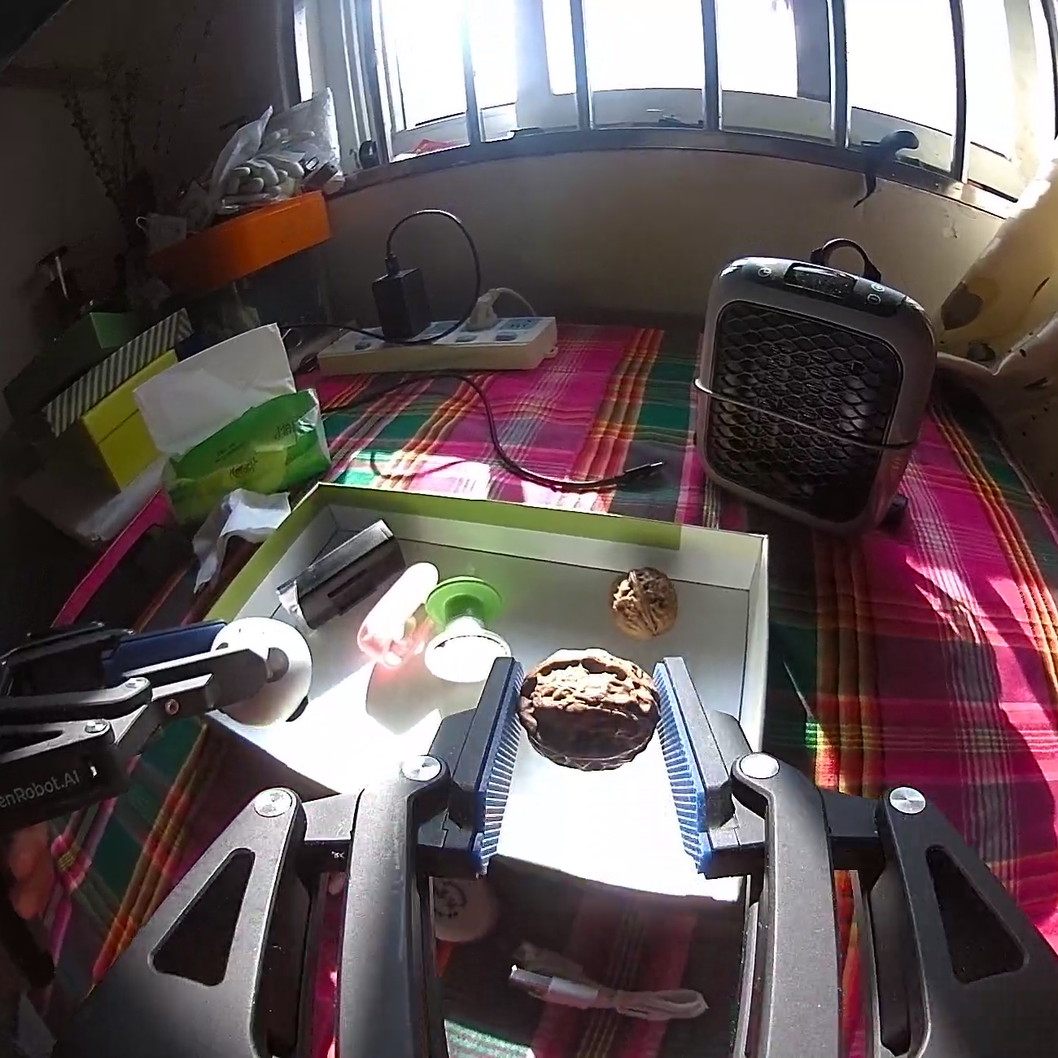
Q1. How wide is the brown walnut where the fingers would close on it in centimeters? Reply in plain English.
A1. Around 3.2 centimeters, I'd say.

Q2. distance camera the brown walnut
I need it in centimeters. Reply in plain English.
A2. Its depth is about 10.1 centimeters.

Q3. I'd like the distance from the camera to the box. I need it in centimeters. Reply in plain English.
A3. The camera is 23.9 centimeters from the box.

